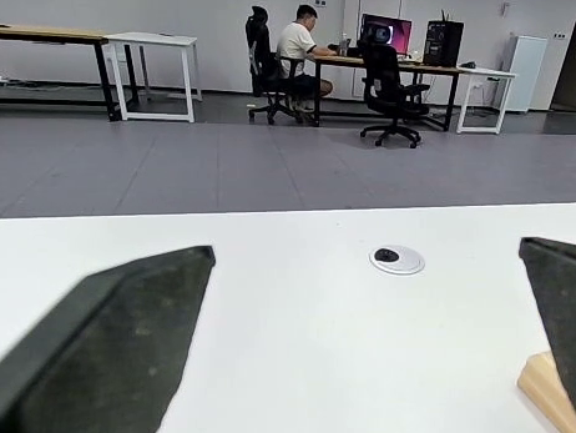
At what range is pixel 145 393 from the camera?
0.07 metres

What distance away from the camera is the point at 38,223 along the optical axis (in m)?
0.42

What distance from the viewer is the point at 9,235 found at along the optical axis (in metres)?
0.40

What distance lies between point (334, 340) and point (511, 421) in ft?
0.42

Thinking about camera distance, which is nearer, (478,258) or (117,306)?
(117,306)

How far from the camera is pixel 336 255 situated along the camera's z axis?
0.39 metres

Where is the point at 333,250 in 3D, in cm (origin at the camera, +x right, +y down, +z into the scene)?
(4.9, 3.6, 39.6)

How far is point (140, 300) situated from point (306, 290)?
0.885 ft

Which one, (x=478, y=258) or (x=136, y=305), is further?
(x=478, y=258)

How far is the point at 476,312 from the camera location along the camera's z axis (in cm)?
31.0

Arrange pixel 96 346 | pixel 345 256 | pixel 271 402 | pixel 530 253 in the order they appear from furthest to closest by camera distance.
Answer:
1. pixel 345 256
2. pixel 271 402
3. pixel 530 253
4. pixel 96 346

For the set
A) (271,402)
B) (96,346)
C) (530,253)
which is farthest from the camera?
(271,402)

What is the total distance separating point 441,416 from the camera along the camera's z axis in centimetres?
22.0

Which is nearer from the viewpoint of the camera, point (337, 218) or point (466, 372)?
point (466, 372)

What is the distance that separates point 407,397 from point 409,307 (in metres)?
0.10

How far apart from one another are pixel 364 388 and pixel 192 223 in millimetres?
269

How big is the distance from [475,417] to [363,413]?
0.237 ft

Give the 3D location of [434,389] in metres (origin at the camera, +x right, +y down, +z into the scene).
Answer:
(0.099, 0.118, 0.238)

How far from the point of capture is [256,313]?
0.30m

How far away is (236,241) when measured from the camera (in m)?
0.41

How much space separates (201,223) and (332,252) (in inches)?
5.90

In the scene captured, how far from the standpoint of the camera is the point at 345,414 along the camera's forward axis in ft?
0.73

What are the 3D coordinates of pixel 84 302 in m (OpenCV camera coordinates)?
(-0.032, 0.014, 0.065)
